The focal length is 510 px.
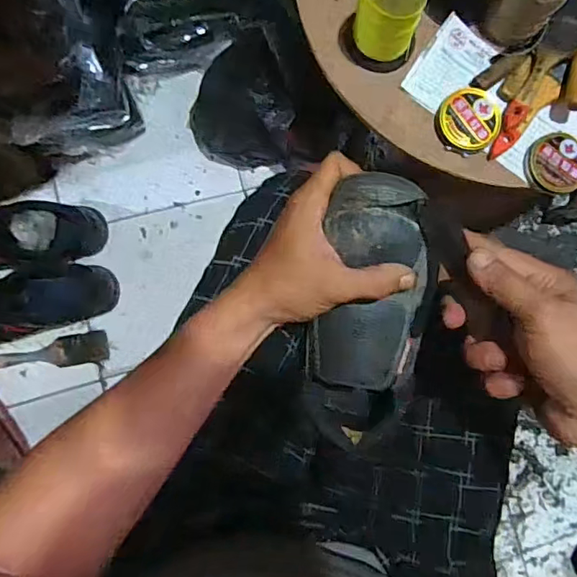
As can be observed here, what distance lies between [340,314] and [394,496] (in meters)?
0.178

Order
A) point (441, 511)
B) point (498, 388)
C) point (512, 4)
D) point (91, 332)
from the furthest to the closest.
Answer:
point (91, 332)
point (512, 4)
point (441, 511)
point (498, 388)

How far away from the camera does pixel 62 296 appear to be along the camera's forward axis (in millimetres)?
902

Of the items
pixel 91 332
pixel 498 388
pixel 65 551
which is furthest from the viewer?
pixel 91 332

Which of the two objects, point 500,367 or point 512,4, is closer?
point 500,367

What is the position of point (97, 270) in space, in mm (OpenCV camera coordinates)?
(-308, -36, 904)

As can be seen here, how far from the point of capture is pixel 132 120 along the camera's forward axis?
0.846m

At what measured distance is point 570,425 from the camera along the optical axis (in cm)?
28.2

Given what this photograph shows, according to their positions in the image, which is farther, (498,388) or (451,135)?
(451,135)

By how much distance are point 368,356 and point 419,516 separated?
15.9 centimetres

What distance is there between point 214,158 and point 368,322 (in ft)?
1.974

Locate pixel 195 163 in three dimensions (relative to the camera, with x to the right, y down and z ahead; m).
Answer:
(-0.154, -0.223, 0.909)

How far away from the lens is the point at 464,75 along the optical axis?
559 millimetres

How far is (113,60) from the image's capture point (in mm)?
769

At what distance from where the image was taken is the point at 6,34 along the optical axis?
24.32 inches

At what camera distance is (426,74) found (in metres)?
0.559

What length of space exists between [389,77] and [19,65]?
0.450 m

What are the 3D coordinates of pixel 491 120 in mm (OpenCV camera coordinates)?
(237, -194, 546)

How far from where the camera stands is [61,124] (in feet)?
2.449

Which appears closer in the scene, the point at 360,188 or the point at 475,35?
the point at 360,188

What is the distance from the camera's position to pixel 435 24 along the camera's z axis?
1.854ft

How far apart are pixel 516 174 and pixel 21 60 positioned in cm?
61.1
